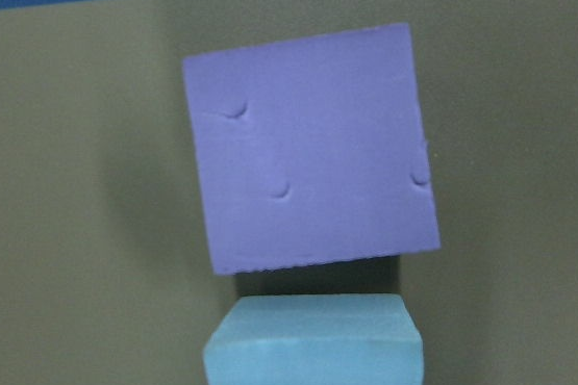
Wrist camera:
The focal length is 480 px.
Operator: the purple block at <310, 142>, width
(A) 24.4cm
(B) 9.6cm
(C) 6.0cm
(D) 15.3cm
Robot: C
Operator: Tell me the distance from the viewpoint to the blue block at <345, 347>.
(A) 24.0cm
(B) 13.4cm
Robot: B
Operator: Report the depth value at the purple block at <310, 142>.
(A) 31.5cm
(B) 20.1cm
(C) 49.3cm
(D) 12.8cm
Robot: D
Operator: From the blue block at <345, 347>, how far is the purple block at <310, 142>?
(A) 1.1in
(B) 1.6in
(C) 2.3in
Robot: C
